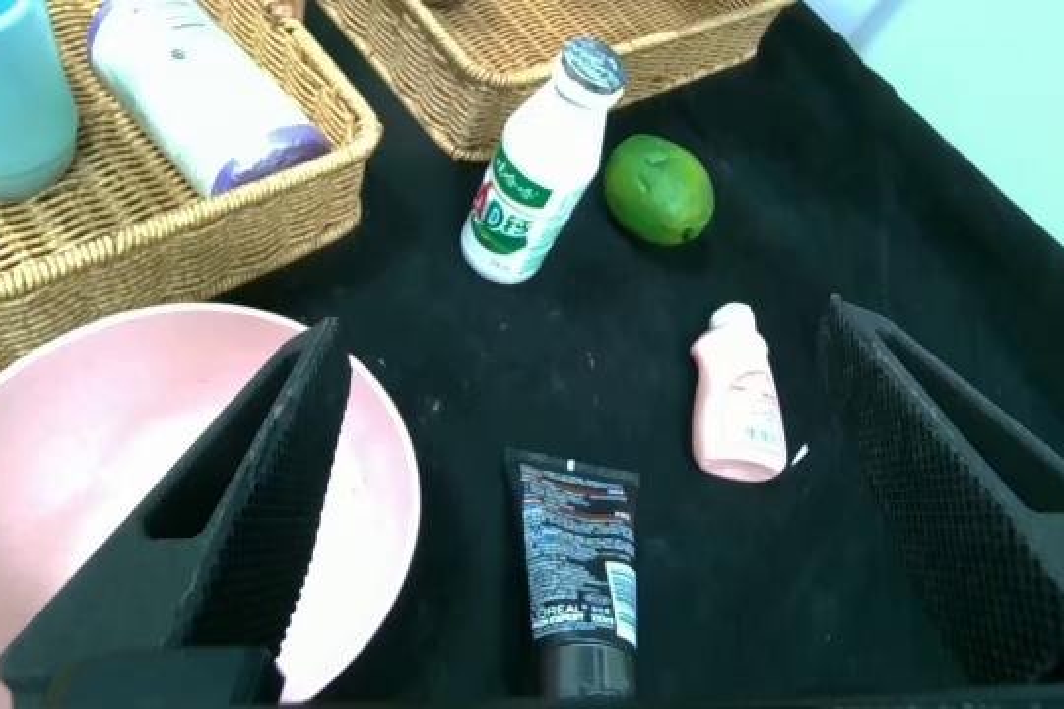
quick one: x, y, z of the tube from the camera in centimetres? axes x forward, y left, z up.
31.9, -2.2, -7.2

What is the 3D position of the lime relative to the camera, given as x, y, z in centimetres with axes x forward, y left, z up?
40.2, -8.0, 10.2

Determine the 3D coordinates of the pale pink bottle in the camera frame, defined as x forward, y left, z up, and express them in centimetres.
35.4, -11.5, -4.5

